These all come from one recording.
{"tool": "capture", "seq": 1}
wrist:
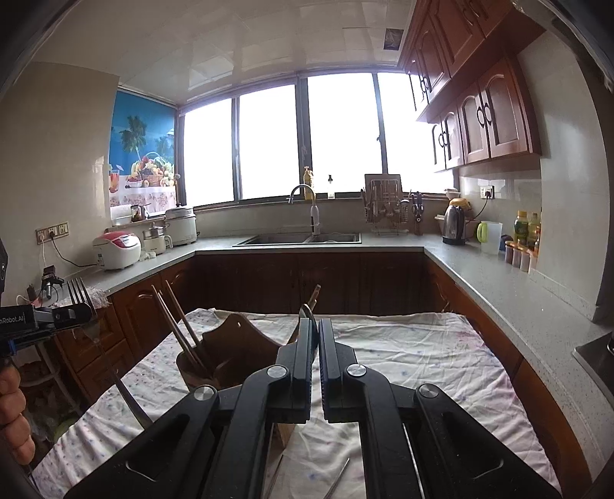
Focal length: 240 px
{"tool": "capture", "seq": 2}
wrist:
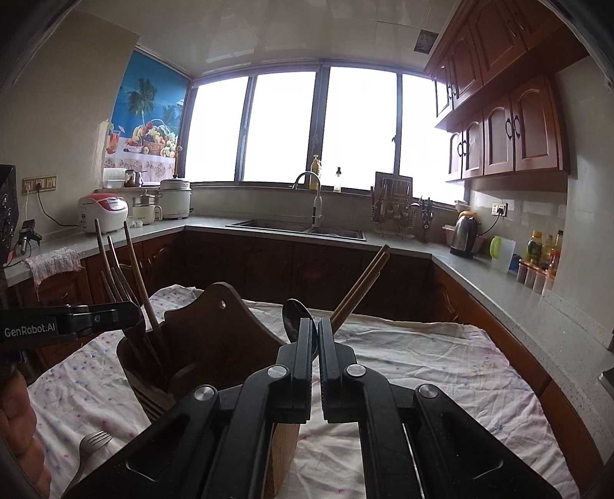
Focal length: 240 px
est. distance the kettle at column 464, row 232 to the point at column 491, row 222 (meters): 0.45
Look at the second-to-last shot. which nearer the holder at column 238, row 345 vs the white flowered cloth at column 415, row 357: holder
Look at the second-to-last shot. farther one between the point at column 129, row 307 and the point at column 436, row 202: point at column 436, row 202
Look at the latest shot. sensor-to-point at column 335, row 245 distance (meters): 1.16
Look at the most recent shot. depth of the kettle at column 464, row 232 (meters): 1.09
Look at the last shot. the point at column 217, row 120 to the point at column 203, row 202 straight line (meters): 0.84
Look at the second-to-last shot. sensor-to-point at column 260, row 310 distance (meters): 1.47
